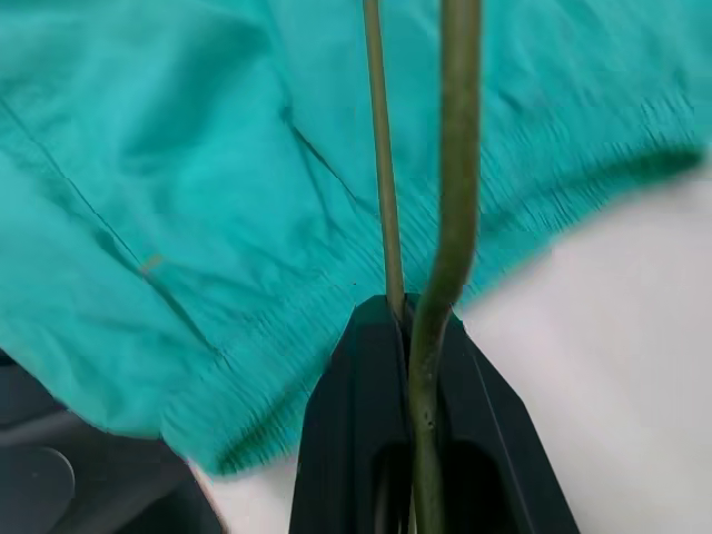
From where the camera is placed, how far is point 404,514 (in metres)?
0.061

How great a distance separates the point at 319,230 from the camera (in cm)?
13.7

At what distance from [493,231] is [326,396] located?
111mm

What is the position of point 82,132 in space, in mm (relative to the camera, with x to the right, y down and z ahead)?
(-96, -48, 154)

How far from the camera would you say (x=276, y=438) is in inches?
4.93

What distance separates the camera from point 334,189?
14.2cm

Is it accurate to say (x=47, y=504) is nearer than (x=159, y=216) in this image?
No

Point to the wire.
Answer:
(451, 167)

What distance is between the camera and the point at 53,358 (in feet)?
0.423

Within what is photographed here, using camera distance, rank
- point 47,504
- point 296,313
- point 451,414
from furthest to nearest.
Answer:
point 47,504 > point 296,313 > point 451,414

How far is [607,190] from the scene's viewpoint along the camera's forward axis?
0.169 m

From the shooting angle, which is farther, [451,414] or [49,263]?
[49,263]

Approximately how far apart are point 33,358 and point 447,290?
0.130m

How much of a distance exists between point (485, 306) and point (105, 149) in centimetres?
14.5

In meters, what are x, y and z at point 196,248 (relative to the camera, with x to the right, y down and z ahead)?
(-0.049, -0.006, 0.137)

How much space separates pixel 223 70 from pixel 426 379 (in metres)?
0.142

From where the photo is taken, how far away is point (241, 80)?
159 mm

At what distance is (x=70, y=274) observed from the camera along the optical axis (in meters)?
0.135
